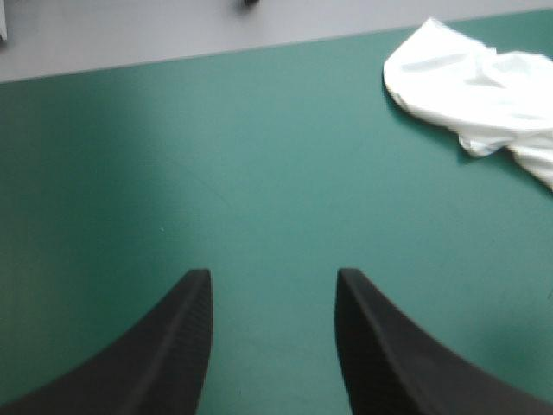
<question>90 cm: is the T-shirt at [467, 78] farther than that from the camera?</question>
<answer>no</answer>
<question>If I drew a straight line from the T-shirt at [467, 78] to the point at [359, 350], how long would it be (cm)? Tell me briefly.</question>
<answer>About 67.3 cm apart.</answer>
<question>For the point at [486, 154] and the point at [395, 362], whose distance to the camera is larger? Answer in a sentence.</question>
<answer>The point at [486, 154] lies farther out.</answer>
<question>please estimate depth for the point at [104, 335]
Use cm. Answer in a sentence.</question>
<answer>It's about 41.4 cm away.</answer>
